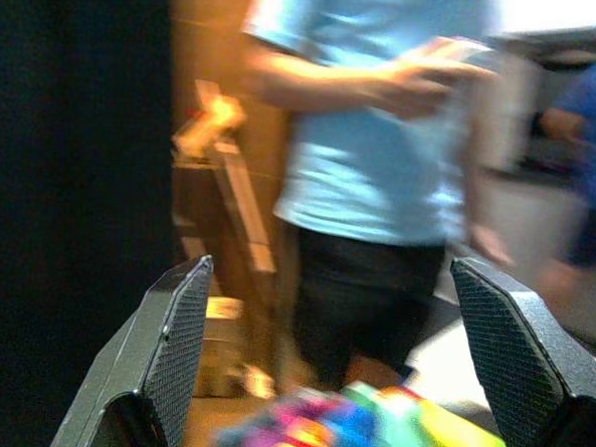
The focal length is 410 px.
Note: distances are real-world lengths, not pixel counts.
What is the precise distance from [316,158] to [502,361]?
0.568m

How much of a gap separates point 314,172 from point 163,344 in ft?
1.906

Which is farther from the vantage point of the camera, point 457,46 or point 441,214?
point 441,214

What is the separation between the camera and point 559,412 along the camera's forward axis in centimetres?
6.8

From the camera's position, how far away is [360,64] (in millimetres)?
586

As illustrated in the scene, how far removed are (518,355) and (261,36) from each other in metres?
0.591

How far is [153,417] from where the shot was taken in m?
0.071

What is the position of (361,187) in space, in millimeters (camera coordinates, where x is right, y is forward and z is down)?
(99, 634, -56)

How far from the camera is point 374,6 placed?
1.832ft

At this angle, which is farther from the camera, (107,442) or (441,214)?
(441,214)

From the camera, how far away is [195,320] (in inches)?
3.78

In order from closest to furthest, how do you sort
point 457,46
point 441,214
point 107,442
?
point 107,442 < point 457,46 < point 441,214

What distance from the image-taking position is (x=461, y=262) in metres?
0.108

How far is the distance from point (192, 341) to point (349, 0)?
1.925ft

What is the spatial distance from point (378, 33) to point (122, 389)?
1.976 feet

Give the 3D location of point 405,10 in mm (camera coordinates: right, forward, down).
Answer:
(151, 563, -299)

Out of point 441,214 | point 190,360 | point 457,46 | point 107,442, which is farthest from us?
point 441,214

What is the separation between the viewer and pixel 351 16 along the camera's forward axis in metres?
0.568

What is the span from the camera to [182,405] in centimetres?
8.4

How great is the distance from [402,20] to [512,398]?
23.30 inches

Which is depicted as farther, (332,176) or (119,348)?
(332,176)

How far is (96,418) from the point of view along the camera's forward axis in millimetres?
64

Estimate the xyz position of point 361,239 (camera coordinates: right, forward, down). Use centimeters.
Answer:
(10.2, 65.6, 2.6)
